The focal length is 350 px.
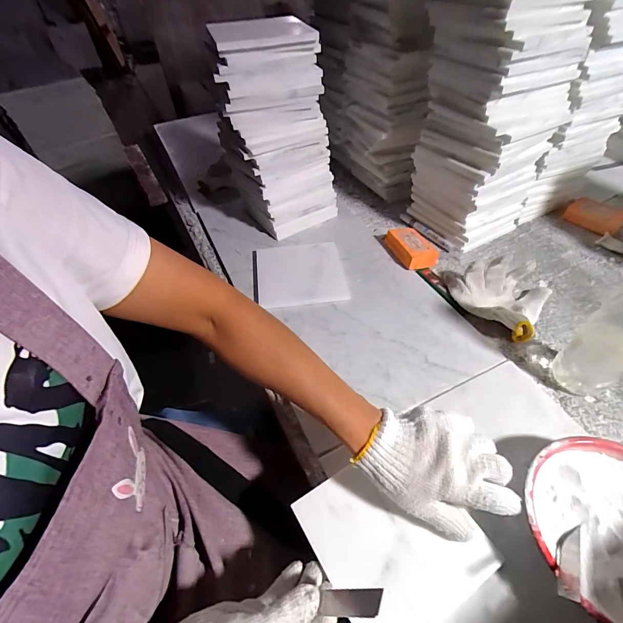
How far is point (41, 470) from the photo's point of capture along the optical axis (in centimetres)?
19.2

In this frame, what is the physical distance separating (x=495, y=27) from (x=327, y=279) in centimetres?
39.9

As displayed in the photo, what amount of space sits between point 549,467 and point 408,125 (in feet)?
2.041

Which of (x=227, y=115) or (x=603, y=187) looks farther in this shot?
(x=603, y=187)

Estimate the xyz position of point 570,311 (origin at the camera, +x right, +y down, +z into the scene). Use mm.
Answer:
(422, 0, 570)

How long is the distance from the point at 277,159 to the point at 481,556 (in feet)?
2.008

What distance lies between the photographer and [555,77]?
49.8 cm

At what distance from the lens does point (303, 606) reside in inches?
11.63

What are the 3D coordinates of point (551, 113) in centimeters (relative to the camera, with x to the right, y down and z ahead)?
(36.1, -29.7, 52.8)

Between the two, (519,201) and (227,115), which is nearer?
(227,115)

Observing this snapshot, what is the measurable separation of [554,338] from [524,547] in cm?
31.5

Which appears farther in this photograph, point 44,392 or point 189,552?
point 189,552

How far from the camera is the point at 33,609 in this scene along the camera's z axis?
17.9cm

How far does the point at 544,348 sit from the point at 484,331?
0.083m

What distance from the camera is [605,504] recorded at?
34.0 centimetres

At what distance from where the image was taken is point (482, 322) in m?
0.554

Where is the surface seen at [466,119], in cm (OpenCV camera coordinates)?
(23.9, -29.5, 53.9)

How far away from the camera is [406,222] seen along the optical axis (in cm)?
74.3

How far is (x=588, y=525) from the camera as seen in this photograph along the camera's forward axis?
0.331m

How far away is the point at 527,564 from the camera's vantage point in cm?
34.0

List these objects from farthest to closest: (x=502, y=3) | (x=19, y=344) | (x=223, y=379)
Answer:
(x=223, y=379)
(x=502, y=3)
(x=19, y=344)

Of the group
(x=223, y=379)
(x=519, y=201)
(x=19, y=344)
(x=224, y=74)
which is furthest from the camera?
(x=223, y=379)

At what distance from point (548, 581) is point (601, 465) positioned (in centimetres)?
12.5
